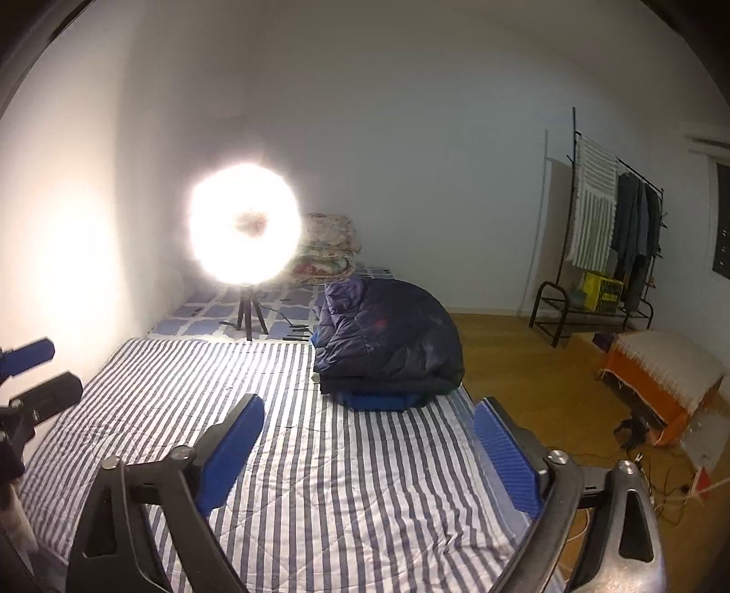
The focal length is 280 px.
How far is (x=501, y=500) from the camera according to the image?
13.60 inches

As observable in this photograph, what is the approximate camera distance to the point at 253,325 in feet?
2.809

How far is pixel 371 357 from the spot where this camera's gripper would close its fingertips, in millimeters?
392

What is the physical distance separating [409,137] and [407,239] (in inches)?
28.69

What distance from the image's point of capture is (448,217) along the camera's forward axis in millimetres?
1846

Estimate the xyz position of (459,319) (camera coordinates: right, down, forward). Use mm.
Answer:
(663, 32, 1973)

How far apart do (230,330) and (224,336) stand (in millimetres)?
35

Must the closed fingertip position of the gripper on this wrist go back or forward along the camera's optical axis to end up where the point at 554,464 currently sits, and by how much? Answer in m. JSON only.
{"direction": "back", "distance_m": 0.061}

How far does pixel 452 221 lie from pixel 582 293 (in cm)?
115.5

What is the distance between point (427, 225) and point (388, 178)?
1.391 ft

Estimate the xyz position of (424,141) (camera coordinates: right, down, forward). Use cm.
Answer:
(38.4, -118.3, 164.2)

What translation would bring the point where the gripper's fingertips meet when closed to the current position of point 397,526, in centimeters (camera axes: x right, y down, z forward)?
(4.1, 26.2, 18.7)

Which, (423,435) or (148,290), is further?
(148,290)

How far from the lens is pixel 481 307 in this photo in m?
2.110

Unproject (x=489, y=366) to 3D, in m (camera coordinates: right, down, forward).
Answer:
(0.646, 0.275, 1.387)

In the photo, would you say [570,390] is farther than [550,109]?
No

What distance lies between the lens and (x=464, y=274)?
2.007 meters

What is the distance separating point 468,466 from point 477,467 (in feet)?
0.056

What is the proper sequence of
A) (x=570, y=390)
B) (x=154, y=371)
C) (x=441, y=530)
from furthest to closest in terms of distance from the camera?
(x=570, y=390) > (x=154, y=371) > (x=441, y=530)

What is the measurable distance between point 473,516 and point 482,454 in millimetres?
139

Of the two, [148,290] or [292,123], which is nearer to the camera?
[148,290]

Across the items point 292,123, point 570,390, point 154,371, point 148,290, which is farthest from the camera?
point 292,123

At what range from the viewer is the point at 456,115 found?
5.184ft

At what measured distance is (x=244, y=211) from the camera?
0.626 metres

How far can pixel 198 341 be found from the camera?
0.740m

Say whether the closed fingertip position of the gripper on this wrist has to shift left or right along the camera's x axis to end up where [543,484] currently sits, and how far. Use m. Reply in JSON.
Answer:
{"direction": "right", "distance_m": 0.053}

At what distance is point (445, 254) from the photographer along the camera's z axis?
1.941 m
